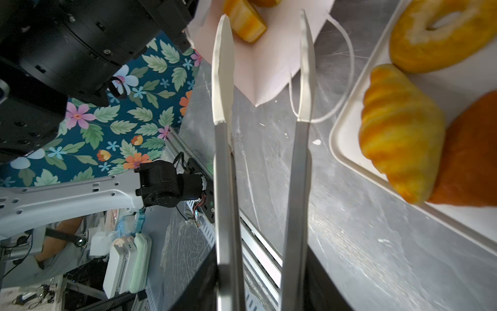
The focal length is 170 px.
If the gripper closed right now aiming at the glossy yellow toy pastry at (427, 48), on which side of the gripper, from the camera's view, would the glossy yellow toy pastry be left behind, left or right?
=> right
If a horizontal line swept up the image from its bottom edge, which would it touch first, the glossy yellow toy pastry or the croissant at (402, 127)?
=> the croissant
Suppose the picture is drawn on a screen starting at its bottom row. Which shows up first, the glossy yellow toy pastry or the croissant?
=> the croissant
If someone accidentally deleted half the image and the glossy yellow toy pastry survived, which half went, left or right?
=> left
